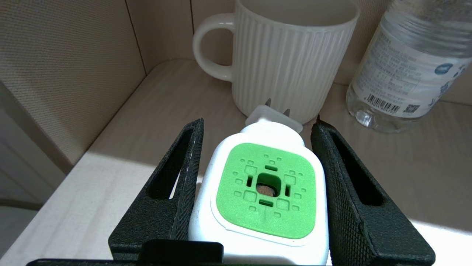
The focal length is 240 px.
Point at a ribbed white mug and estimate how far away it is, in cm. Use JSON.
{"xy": [291, 59], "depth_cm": 17.7}
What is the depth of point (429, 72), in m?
0.179
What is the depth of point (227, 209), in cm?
7.4
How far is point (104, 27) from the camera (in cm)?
19.2
